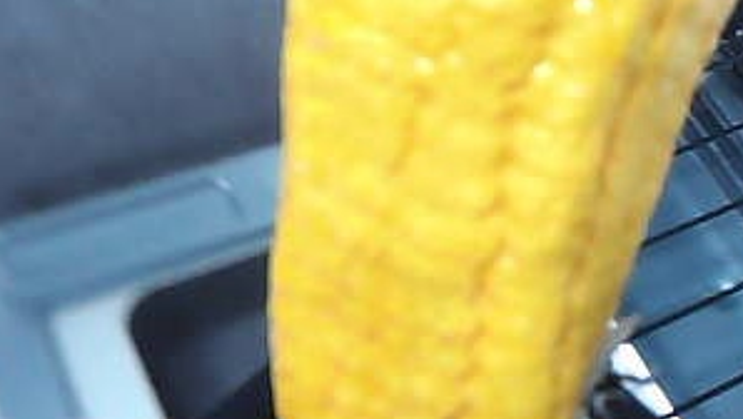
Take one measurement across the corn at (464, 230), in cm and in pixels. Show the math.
Actual span ≈ 3.2 cm
Edge pixels: (278, 215), (639, 245)
Span in pixels = √((639 − 278)² + (245 − 215)²) = 362 px
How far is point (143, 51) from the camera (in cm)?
43.0
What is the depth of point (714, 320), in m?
0.391
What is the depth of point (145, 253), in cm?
36.7
